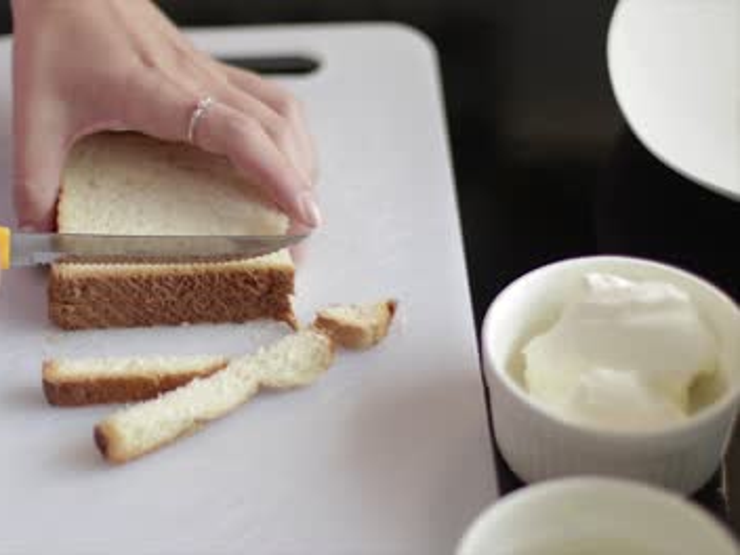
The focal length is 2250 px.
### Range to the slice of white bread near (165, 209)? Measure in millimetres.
~951 millimetres

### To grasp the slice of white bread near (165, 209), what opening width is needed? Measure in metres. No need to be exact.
~0.10 metres

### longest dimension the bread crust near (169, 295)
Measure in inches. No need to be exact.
~4 inches

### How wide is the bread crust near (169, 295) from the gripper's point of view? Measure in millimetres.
~22 millimetres

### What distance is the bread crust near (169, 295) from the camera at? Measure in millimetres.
~922 millimetres

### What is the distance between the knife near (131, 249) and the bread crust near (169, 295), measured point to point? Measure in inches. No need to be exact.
~1 inch

